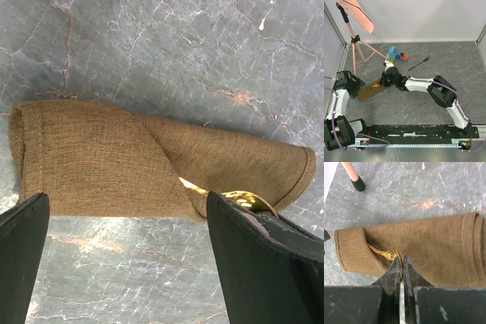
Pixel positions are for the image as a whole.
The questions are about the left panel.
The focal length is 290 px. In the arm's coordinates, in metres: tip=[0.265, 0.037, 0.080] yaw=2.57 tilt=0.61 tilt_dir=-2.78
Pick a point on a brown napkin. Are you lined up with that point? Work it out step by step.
Brown napkin: at (109, 159)
Spot straight below the gripper: (100, 167)
Gap right in the image ≈ 0.007 m
Gap up in the image ≈ 0.004 m
Image right, in the arm's axes = (cos(yaw), sin(yaw)) = (cos(2.57), sin(2.57)) = (-0.841, 0.541)
Image up, in the arm's axes = (-sin(yaw), cos(yaw)) = (-0.541, -0.841)
Move = gap right * image right + gap up * image up = 0.007 * (-0.841, 0.541) + 0.004 * (-0.541, -0.841) = (-0.008, 0.000) m
Target = tip + move = (0.265, 0.037) + (-0.008, 0.000) = (0.257, 0.037) m
Length of the move = sqrt((-0.008)^2 + 0.000^2) = 0.008 m
Lined up (within 0.02 m)? 0.008 < 0.02, so yes
